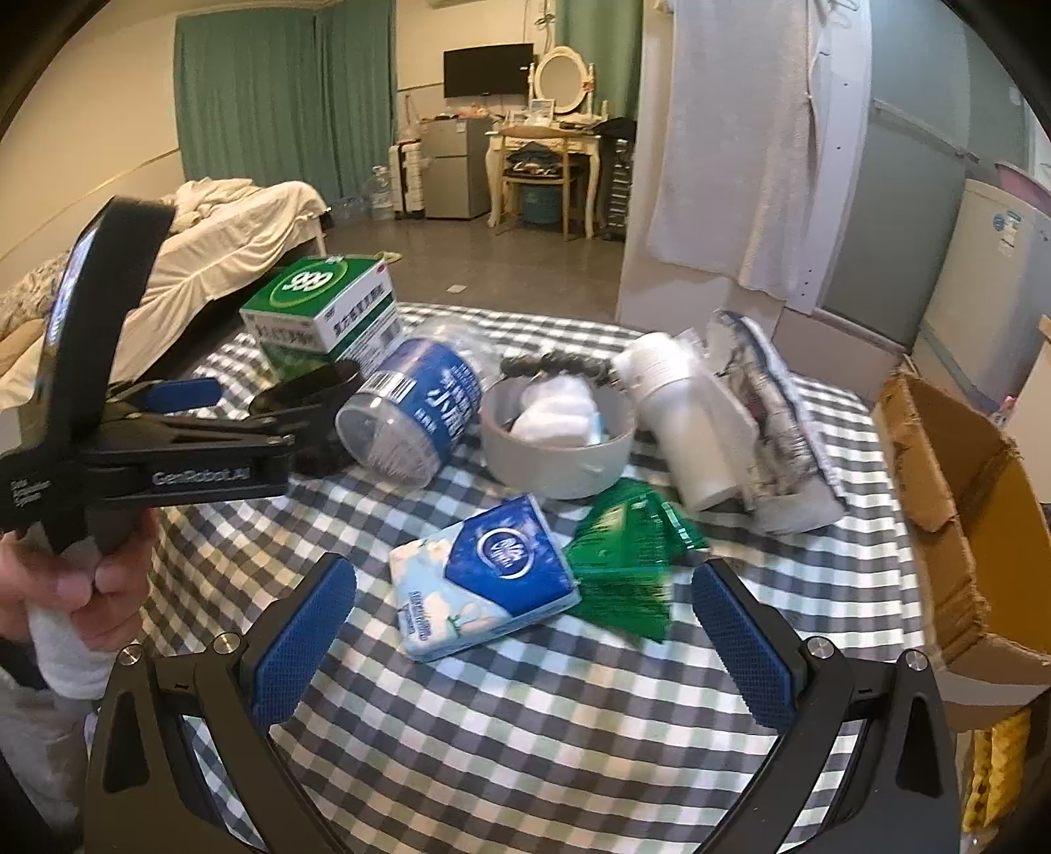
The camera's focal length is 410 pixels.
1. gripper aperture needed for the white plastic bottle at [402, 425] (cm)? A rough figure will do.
Approximately 6 cm
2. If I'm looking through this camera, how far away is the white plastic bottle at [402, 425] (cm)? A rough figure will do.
Approximately 18 cm
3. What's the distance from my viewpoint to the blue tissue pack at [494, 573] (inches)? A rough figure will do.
Approximately 6 in
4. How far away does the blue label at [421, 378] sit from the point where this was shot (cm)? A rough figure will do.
Approximately 19 cm
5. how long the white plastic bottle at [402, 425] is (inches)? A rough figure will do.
Approximately 4 in
